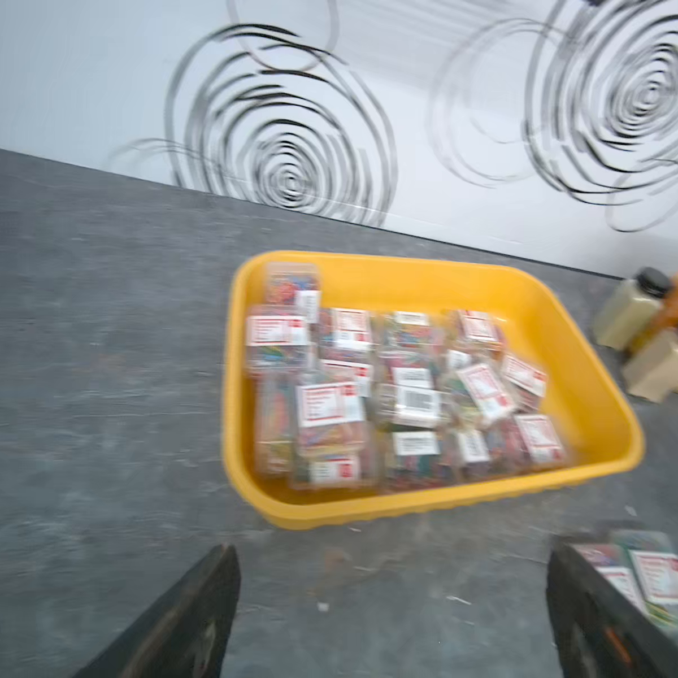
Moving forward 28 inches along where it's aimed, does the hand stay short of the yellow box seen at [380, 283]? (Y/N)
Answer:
N
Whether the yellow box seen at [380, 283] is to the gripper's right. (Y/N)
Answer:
N
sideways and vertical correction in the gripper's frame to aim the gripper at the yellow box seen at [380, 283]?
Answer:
left by 0.6 inches; down by 1.9 inches
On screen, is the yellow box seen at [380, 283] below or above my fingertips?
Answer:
above
